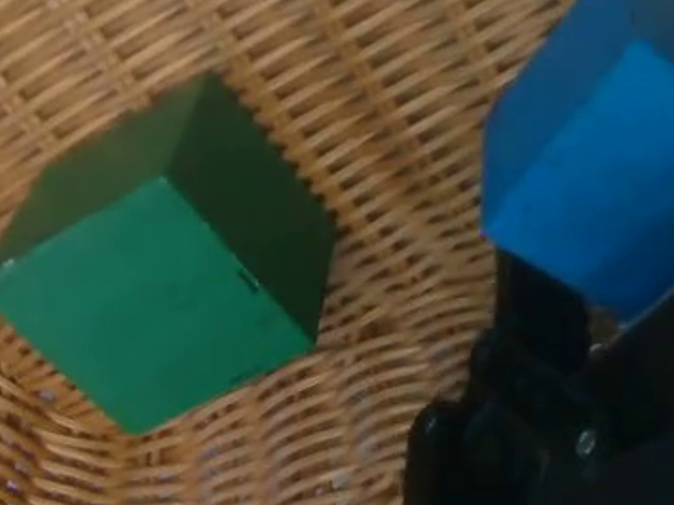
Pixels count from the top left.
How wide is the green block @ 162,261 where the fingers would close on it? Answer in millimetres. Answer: approximately 67 millimetres
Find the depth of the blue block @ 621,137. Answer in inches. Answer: approximately 8.4 inches
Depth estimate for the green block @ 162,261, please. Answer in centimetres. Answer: approximately 23.1 centimetres
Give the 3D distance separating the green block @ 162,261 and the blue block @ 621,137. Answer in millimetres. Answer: approximately 94 millimetres
